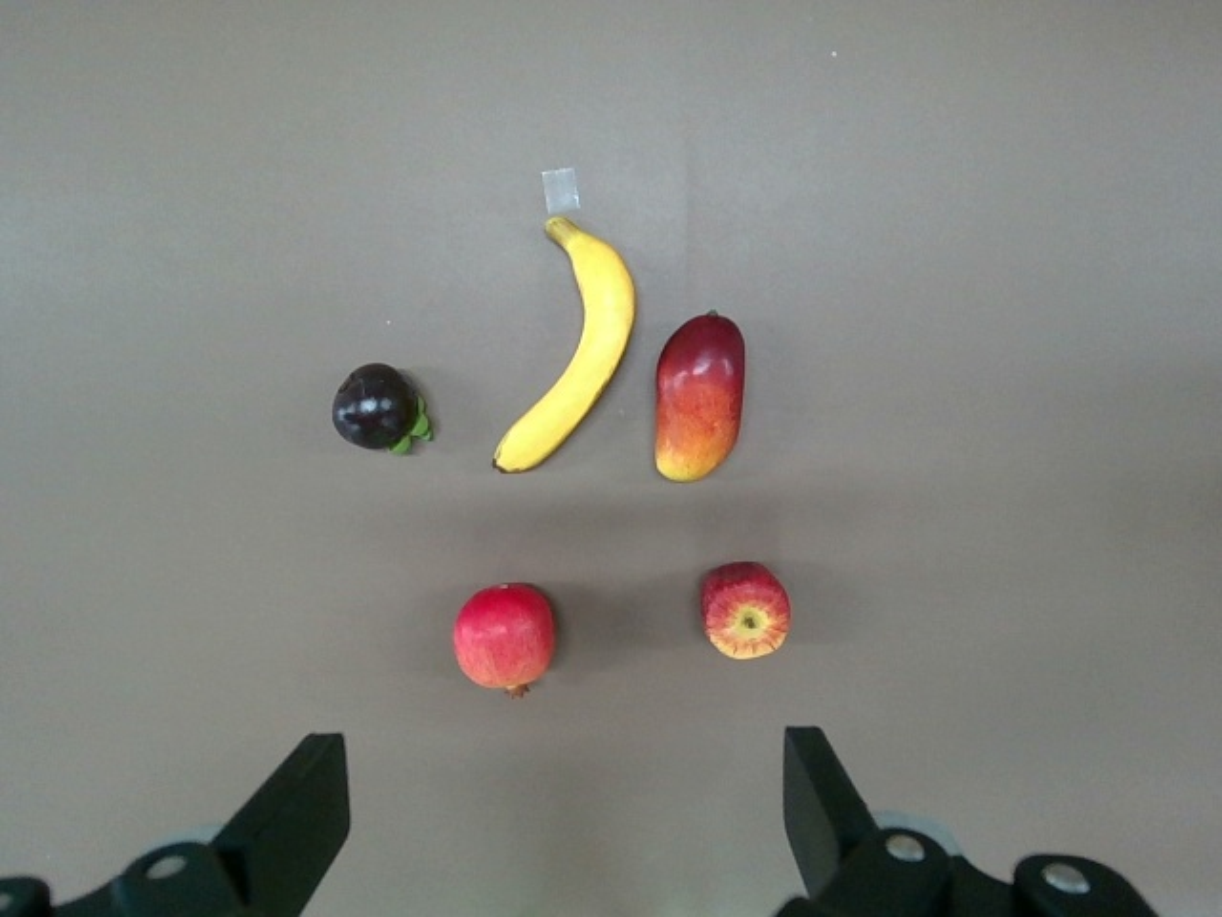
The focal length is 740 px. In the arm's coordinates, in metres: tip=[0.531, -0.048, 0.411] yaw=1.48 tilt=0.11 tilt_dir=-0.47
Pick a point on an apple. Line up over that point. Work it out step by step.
Apple: at (745, 600)
Going straight down, the gripper lands at: (626, 443)
Offset right in the image ≈ 0.086 m
Offset up in the image ≈ -0.105 m
Image right, in the arm's axes = (cos(yaw), sin(yaw)) = (cos(1.48), sin(1.48)) = (0.091, 0.996)
Image up, in the arm's axes = (-sin(yaw), cos(yaw)) = (-0.996, 0.091)
Move = offset right × image right + offset up × image up = 0.086 × (0.091, 0.996) + (-0.105) × (-0.996, 0.091) = (0.112, 0.076) m
New position = tip + move = (0.531, -0.048) + (0.112, 0.076) = (0.643, 0.028) m
Distance to move = √(0.112² + 0.076²) = 0.135 m
Already lined up (within 0.02 m)? 0.135 ≥ 0.02, so no
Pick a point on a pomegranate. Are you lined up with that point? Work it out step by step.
Pomegranate: at (503, 625)
Going straight down, the gripper lands at: (626, 443)
Offset right in the image ≈ -0.090 m
Offset up in the image ≈ -0.123 m
Image right, in the arm's axes = (cos(yaw), sin(yaw)) = (cos(1.48), sin(1.48)) = (0.091, 0.996)
Image up, in the arm's axes = (-sin(yaw), cos(yaw)) = (-0.996, 0.091)
Move = offset right × image right + offset up × image up = -0.090 × (0.091, 0.996) + (-0.123) × (-0.996, 0.091) = (0.114, -0.101) m
New position = tip + move = (0.531, -0.048) + (0.114, -0.101) = (0.645, -0.149) m
Distance to move = √(0.114² + (-0.101)²) = 0.152 m
Lined up (within 0.02 m)? 0.152 ≥ 0.02, so no
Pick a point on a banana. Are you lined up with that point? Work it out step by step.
Banana: at (604, 281)
Going straight down, the gripper lands at: (626, 443)
Offset right in the image ≈ -0.014 m
Offset up in the image ≈ 0.121 m
Image right, in the arm's axes = (cos(yaw), sin(yaw)) = (cos(1.48), sin(1.48)) = (0.091, 0.996)
Image up, in the arm's axes = (-sin(yaw), cos(yaw)) = (-0.996, 0.091)
Move = offset right × image right + offset up × image up = -0.014 × (0.091, 0.996) + 0.121 × (-0.996, 0.091) = (-0.122, -0.003) m
New position = tip + move = (0.531, -0.048) + (-0.122, -0.003) = (0.409, -0.051) m
Distance to move = √((-0.122)² + (-0.003)²) = 0.122 m
Lined up (within 0.02 m)? 0.122 ≥ 0.02, so no
